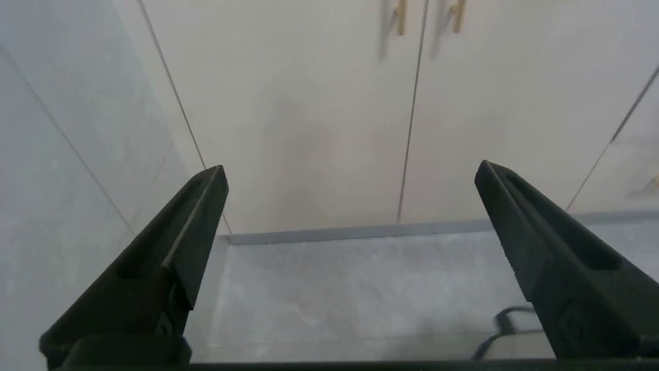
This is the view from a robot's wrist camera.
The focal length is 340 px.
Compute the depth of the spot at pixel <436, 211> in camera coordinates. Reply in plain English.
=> Looks like 30.6 inches.
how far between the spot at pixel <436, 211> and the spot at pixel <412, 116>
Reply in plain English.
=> 10.7 inches or so.
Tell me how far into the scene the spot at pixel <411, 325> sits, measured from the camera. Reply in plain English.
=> Depth: 28.9 inches.
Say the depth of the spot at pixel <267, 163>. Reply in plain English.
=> Roughly 25.6 inches.
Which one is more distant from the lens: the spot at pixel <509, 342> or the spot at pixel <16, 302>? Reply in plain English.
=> The spot at pixel <509, 342> is more distant.
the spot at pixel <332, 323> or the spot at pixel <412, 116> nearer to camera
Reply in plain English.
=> Should be the spot at pixel <412, 116>.
